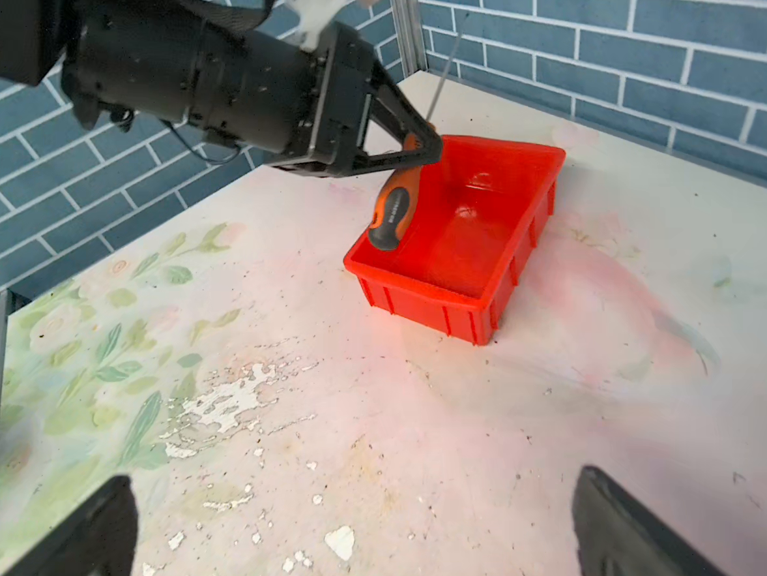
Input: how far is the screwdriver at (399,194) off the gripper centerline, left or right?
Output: Right 1.5 in.
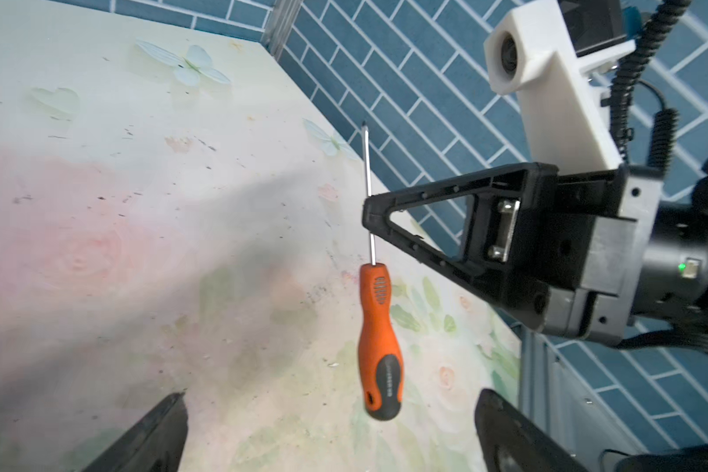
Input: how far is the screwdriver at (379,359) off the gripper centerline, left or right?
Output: Right 1.1 in.
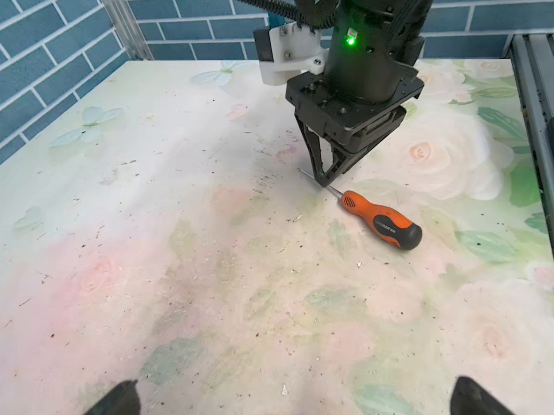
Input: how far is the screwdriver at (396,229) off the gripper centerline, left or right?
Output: Right 3.5 in.
